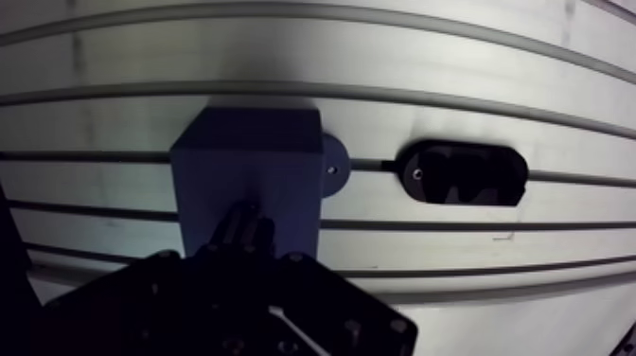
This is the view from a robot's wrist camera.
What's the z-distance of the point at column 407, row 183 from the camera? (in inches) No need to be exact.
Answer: 10 inches.
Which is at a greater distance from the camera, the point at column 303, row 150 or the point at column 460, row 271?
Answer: The point at column 460, row 271.
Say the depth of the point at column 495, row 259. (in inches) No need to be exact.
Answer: 12 inches.
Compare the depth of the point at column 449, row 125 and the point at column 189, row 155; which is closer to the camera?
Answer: The point at column 189, row 155.
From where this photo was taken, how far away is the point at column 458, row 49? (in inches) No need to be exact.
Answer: 8 inches.
